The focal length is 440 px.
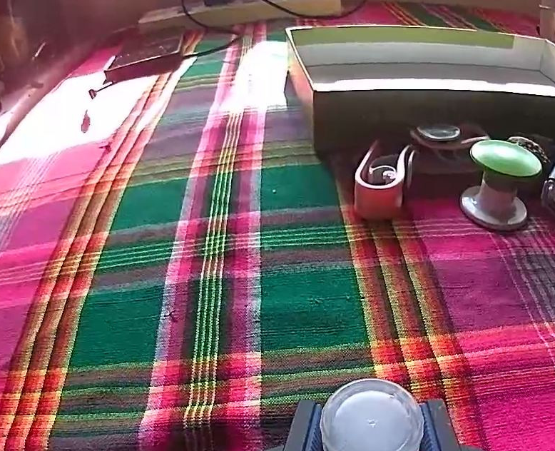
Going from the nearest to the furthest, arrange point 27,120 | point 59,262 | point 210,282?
point 210,282, point 59,262, point 27,120

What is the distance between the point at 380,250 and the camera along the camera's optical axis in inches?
6.95

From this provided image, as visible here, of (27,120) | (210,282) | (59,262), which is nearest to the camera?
(210,282)

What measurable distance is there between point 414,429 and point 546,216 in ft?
0.47

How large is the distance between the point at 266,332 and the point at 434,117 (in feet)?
0.50

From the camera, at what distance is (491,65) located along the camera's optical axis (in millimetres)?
352

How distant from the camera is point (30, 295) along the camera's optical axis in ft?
0.59

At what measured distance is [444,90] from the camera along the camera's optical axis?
21.8 cm

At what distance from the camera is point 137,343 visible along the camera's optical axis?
0.15 m

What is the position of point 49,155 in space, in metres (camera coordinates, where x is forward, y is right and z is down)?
(0.290, -0.168, -0.057)

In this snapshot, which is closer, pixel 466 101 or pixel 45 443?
pixel 45 443

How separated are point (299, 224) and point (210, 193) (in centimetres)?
5.4

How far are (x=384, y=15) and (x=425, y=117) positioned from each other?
0.38m

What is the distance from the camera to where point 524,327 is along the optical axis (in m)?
0.14

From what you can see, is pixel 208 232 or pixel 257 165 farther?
pixel 257 165

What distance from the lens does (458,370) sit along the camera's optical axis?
0.420 feet

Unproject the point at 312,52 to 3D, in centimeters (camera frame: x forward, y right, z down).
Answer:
(34.2, 2.3, -14.3)

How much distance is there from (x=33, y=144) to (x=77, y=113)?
4.8 centimetres

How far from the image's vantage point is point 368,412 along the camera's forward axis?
0.348 feet

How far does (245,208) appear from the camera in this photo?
20.8cm

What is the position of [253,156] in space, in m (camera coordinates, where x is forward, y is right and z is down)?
(0.244, -0.014, -0.038)

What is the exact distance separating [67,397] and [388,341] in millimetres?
118

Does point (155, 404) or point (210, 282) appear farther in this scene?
point (210, 282)
